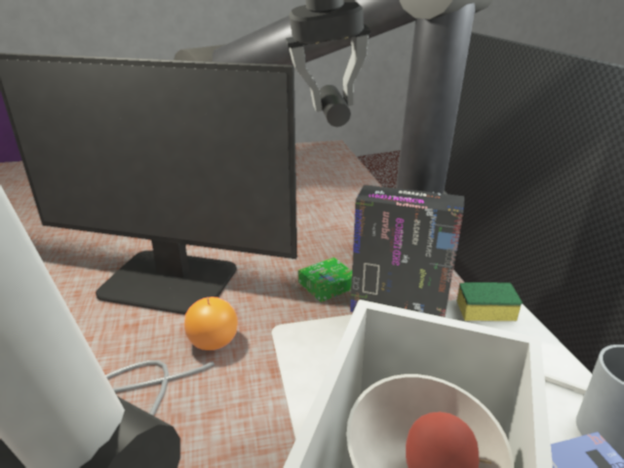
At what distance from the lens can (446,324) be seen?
0.532 meters

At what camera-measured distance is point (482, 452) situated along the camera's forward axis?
0.459 m

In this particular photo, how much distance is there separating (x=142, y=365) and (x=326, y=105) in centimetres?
45.7

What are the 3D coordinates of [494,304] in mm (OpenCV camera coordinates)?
(299, 115, 782)

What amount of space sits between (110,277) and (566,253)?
0.979 m

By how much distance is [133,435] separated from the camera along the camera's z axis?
0.360m

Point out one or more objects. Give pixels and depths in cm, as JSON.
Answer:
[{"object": "monitor", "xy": [160, 163], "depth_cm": 77.8}, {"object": "box", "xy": [405, 248], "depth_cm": 73.3}, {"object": "cylinder", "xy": [334, 106], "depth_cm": 60.0}]

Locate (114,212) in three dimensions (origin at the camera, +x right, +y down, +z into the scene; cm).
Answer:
(-35.0, -3.9, 85.0)

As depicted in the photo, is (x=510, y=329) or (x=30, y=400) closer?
(x=30, y=400)

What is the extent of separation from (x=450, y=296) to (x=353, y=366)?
38.3cm

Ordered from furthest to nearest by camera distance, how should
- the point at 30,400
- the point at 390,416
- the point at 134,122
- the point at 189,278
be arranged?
the point at 189,278, the point at 134,122, the point at 390,416, the point at 30,400

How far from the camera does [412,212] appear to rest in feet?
2.301

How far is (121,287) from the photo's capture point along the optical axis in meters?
0.871

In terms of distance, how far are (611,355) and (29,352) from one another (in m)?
0.629

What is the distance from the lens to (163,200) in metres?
0.812

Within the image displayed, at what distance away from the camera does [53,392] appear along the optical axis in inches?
11.96

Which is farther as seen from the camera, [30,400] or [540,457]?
[540,457]

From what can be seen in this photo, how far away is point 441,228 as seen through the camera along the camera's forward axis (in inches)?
27.56
